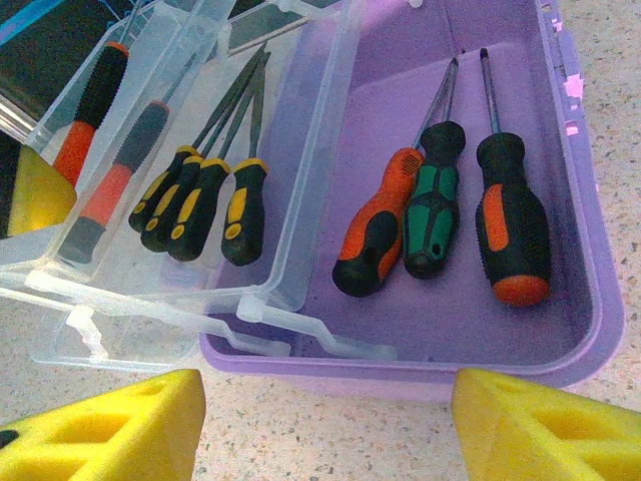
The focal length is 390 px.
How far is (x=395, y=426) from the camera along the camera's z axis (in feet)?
0.601

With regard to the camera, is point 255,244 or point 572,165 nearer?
point 572,165

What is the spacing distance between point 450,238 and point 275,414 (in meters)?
0.133

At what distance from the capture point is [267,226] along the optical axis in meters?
0.183

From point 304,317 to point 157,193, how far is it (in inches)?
5.24

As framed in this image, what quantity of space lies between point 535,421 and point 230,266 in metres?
0.145

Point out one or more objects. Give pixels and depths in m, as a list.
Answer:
- open translucent purple plastic case [590, 302]: 0.110 m

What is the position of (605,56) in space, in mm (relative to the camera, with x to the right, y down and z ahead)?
(175, -116, 239)

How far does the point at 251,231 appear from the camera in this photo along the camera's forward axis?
16.8 cm

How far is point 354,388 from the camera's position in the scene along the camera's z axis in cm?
19.8

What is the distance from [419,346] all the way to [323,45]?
0.696 feet

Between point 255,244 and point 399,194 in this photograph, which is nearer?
point 255,244

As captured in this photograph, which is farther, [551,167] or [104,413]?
[551,167]

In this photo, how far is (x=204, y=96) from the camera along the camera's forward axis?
27.5 cm

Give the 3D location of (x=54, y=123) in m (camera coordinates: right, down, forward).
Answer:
(-0.183, -0.082, 0.265)

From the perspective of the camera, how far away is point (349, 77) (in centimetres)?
21.1

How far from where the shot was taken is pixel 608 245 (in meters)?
0.115

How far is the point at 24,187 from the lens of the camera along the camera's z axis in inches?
5.67
